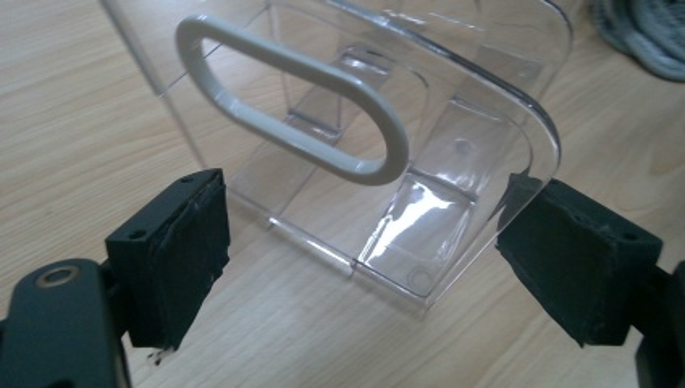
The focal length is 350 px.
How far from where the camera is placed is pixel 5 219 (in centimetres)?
21.1

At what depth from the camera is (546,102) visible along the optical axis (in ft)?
0.87

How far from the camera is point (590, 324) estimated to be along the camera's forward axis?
0.241 ft

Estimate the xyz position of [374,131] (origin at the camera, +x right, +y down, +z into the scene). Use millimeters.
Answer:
(22, -44, 249)

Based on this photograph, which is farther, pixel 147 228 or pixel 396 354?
pixel 396 354

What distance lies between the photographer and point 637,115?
261 mm

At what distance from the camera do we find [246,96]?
0.27 metres

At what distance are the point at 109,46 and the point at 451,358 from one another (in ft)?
1.15

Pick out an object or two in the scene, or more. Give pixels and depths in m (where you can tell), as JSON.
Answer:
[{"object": "grey cloth", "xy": [647, 33], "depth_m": 0.291}, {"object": "white oval handle", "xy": [361, 170]}]

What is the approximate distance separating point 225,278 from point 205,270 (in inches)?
4.40

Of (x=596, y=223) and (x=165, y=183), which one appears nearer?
(x=596, y=223)

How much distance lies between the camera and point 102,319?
0.186 ft

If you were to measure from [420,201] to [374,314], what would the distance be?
76 millimetres

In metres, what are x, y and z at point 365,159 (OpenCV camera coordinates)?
(0.016, -0.023, 0.236)

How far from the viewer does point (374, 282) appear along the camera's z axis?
0.19 m

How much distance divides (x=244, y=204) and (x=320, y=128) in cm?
7.7

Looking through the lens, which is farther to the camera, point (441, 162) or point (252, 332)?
point (441, 162)

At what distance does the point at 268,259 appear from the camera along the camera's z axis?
7.85 inches
